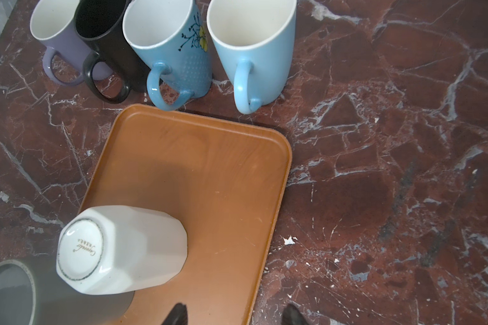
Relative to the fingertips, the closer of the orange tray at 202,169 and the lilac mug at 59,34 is the orange tray.
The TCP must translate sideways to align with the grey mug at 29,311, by 0.161 metres to the left.
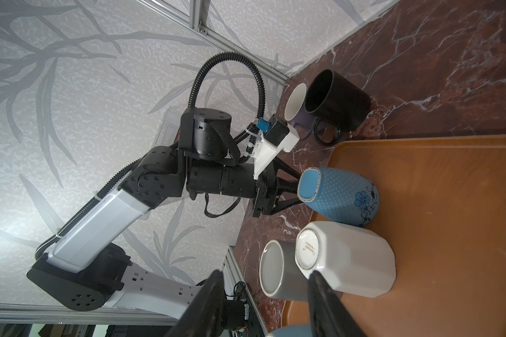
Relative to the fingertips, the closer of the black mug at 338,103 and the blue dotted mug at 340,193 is the blue dotted mug.
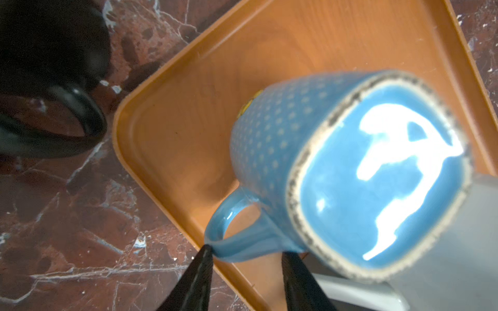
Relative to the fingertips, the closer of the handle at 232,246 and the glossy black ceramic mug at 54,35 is the handle.
